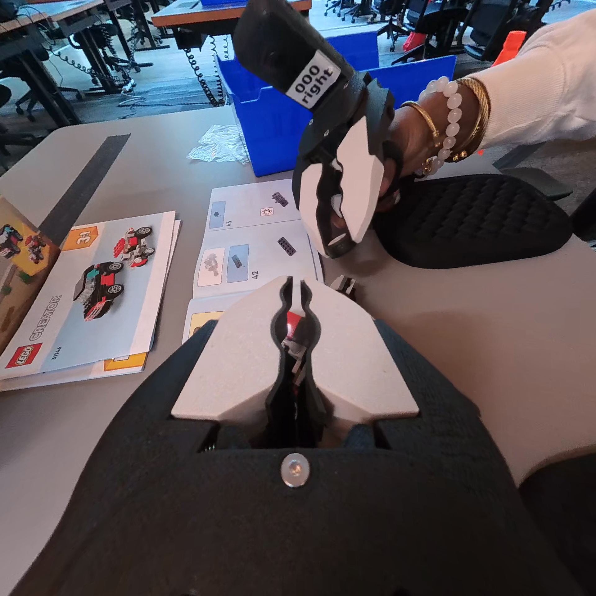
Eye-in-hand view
From the viewpoint of this photo, the pale floor seen at column 155, row 80 is 129.2 in away.
Checking pixel column 469, row 420 against the grey table seen at column 129, row 167, the farther from the camera turns out to be the grey table seen at column 129, row 167.
In camera coordinates, pixel column 100, row 308 has a depth of 9.4 in.
The estimated depth of pixel column 322, row 214 from the camera is 7.6 in.
Between pixel column 100, row 308 and the pale floor seen at column 155, row 80, the distance is 177.4 in.
